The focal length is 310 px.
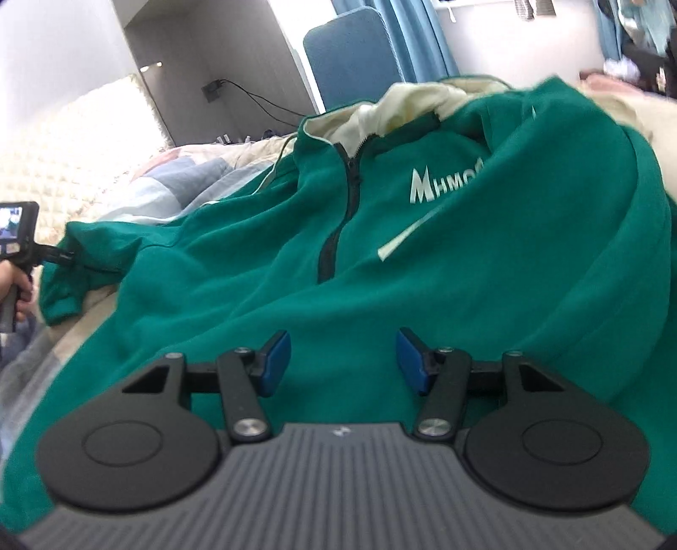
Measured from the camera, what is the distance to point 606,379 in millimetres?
100

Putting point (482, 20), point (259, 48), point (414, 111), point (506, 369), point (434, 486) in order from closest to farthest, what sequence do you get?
point (434, 486) → point (506, 369) → point (414, 111) → point (259, 48) → point (482, 20)

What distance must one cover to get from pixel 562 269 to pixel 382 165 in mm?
222

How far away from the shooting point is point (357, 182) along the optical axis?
0.327 metres

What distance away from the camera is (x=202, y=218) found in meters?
0.372

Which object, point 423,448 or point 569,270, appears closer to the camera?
point 423,448

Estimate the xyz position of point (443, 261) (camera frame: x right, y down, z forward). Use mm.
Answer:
(60, -4, 193)

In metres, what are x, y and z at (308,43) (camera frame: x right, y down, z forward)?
(-0.166, -0.947, 1.072)

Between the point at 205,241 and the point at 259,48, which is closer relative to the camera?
the point at 205,241

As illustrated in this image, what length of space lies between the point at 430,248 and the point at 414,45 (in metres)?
1.953

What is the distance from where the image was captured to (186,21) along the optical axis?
40.46 inches

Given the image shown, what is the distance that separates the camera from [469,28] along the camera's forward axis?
1.487 metres

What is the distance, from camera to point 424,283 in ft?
0.614

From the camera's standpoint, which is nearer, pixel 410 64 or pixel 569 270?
pixel 569 270

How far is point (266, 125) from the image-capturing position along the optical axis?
137.5 cm

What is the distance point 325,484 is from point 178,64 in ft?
5.259

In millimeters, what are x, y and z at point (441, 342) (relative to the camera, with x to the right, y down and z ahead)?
(51, 40, 161)

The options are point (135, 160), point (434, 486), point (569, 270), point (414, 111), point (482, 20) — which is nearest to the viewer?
point (434, 486)

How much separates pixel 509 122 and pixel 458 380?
0.246 meters

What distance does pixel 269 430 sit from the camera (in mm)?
57

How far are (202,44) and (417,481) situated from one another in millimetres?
1715

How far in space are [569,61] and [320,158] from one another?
223.5cm

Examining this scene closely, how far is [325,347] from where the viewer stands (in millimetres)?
174
